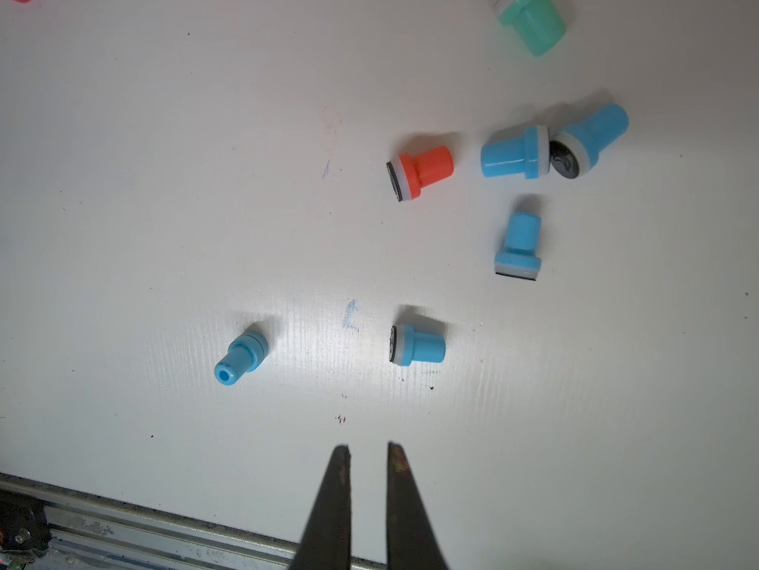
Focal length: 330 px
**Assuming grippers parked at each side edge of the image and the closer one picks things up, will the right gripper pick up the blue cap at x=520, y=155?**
yes

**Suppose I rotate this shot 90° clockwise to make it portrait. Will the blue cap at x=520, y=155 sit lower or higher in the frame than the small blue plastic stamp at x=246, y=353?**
lower

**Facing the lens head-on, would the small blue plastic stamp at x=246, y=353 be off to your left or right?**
right

